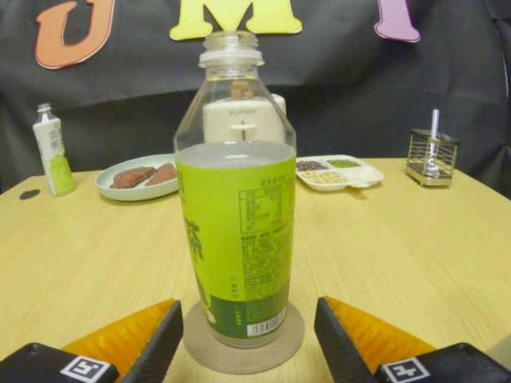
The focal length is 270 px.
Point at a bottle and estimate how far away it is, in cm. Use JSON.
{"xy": [236, 134], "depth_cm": 11.0}
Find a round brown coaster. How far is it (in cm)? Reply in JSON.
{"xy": [240, 361], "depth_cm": 14.8}
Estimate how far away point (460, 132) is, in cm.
65.3
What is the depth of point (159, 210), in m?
0.391
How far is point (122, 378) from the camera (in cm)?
6.7
